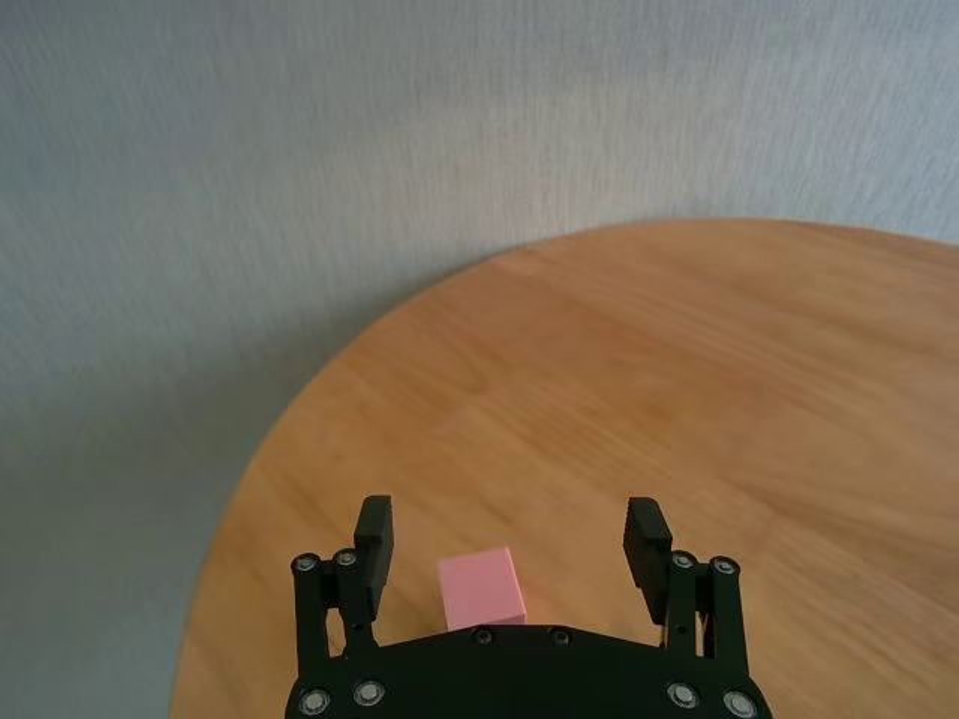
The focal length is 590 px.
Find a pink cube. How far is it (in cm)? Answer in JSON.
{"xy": [481, 586], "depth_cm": 22.9}
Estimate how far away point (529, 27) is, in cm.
38.4
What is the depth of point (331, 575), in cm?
14.0
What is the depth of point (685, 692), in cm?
10.5
